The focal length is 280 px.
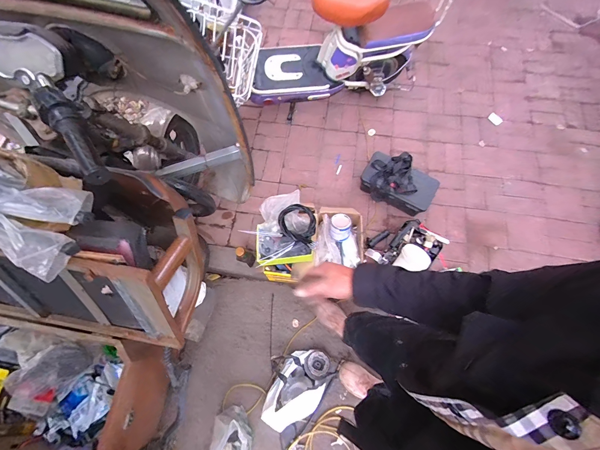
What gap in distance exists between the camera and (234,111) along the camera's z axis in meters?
0.688

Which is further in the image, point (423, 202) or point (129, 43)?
point (423, 202)

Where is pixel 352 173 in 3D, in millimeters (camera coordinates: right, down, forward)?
(291, -289, 1554)

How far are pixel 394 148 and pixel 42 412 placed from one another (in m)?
1.851

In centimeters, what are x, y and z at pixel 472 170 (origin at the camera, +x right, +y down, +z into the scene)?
(95.7, -30.0, 155.0)

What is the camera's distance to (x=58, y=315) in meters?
0.798

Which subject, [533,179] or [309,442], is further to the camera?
[533,179]

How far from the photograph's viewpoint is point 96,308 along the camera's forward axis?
2.425 feet

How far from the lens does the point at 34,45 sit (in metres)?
0.603

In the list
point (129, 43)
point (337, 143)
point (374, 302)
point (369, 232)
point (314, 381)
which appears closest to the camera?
point (374, 302)

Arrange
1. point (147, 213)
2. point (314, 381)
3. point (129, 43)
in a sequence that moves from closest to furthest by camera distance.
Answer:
1. point (129, 43)
2. point (147, 213)
3. point (314, 381)

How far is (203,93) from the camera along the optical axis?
32.79 inches

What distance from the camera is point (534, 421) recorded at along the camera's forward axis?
17.7 centimetres

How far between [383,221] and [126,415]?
49.57 inches

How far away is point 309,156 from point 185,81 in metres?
0.935

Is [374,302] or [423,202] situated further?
[423,202]

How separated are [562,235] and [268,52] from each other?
1724mm

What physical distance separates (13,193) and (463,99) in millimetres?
2087

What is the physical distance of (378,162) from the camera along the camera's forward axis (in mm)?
1376

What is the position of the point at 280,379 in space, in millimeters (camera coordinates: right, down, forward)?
(-80, 652, 1181)

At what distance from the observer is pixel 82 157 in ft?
1.498

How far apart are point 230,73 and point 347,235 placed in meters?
0.840

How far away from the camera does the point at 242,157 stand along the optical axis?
3.045 feet
